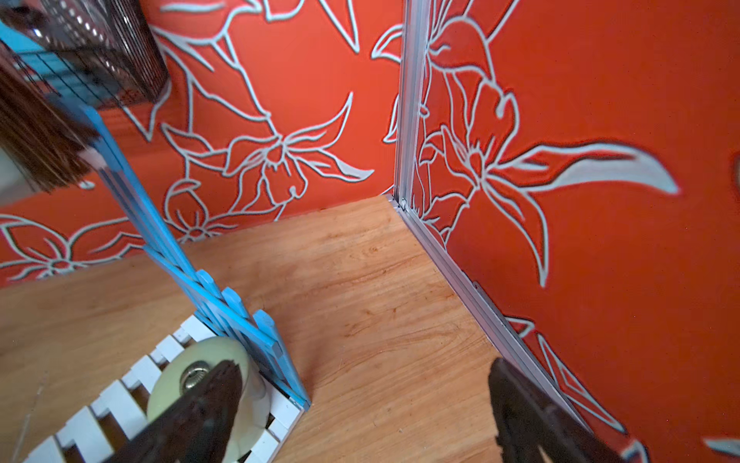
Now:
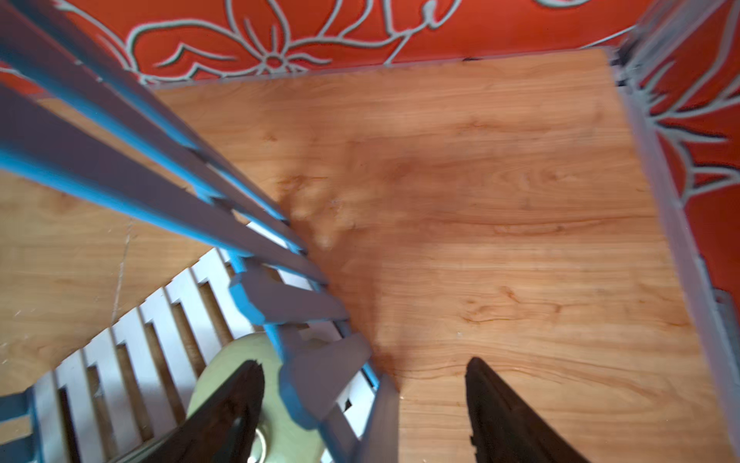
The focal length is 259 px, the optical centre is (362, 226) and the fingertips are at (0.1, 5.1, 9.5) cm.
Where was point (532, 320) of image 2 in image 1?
[382, 321]
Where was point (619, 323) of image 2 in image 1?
[424, 305]
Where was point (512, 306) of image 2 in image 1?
[370, 318]
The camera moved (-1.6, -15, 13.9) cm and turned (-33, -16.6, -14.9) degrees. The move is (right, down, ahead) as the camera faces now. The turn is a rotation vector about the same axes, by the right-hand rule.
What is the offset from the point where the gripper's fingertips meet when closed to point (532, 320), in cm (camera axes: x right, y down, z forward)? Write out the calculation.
Same point in image 1: (382, 321)
Lens distortion: small
Corrected for the turn = (382, 321) rotated by (33, 16.6, 14.9) degrees = (454, 181)
Shift in y = 181 - 320 = -139 px
Pixels from centre = 181 - 226 = -45 px
Depth = (focal length * move down - pixels from centre * move ahead) / shift = (259 * (-15) - (-45) * 13.9) / (-139) = (-3885 - (-625.5)) / (-139) = -3259.5 / (-139) = 23.4 cm
Right of the camera ~ 15.4 cm
Down from the camera ~ 8.0 cm
Offset = (right, down, depth) - fingertips = (15.4, 8.0, 23.4) - (0.1, 5.1, 9.5) = (15.3, 2.9, 13.9) cm
Is that point where the fingertips would close? no
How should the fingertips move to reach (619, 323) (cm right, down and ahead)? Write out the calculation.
Same point in image 1: (424, 305)
Lens distortion: small
Corrected for the turn = (424, 305) rotated by (33, 16.6, 14.9) degrees = (505, 178)
Shift in y = 178 - 323 = -145 px
Pixels from centre = 178 - 226 = -48 px
Depth = (focal length * move down - pixels from centre * move ahead) / shift = (259 * (-15) - (-48) * 13.9) / (-145) = (-3885 - (-667.2)) / (-145) = -3217.8 / (-145) = 22.2 cm
Right of the camera ~ 22.1 cm
Down from the camera ~ 7.8 cm
Offset = (right, down, depth) - fingertips = (22.1, 7.8, 22.2) - (0.1, 5.1, 9.5) = (22.0, 2.7, 12.7) cm
Is that point where the fingertips would close? no
